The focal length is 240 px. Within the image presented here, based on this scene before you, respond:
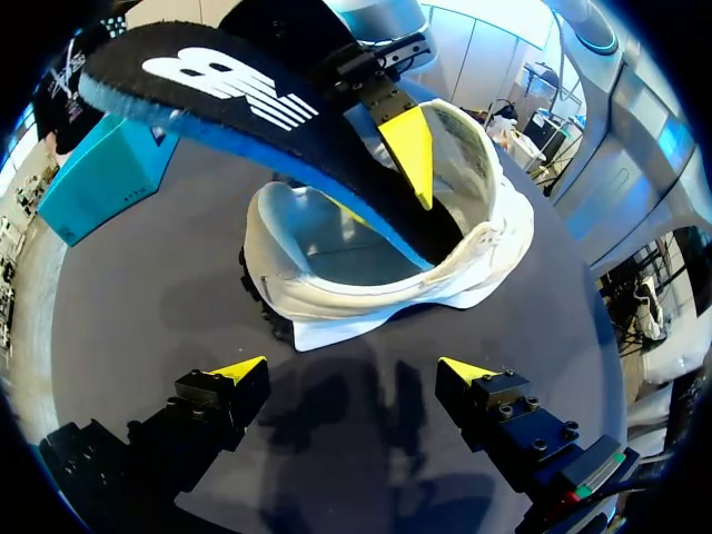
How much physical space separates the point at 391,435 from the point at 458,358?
8.9 cm

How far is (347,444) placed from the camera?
14.9cm

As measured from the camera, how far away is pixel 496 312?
207 millimetres

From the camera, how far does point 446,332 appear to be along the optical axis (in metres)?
0.196

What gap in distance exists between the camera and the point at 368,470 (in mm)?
139

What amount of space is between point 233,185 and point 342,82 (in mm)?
225

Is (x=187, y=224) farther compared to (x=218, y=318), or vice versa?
(x=187, y=224)

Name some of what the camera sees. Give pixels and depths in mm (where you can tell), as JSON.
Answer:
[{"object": "shoe", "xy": [378, 298], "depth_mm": 119}, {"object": "insole", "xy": [224, 89]}]

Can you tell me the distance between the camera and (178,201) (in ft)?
0.826

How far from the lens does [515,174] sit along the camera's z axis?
0.326m

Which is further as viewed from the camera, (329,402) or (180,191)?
(180,191)

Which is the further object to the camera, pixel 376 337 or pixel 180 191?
pixel 180 191

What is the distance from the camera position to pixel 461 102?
1867 millimetres

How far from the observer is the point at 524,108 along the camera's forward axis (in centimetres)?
155.9

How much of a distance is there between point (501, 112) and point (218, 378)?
2820 millimetres

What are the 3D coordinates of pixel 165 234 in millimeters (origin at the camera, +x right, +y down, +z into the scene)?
(-241, -49, 226)

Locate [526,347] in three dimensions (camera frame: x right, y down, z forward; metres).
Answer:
(0.182, 0.079, 0.189)

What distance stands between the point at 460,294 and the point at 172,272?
29.2 centimetres
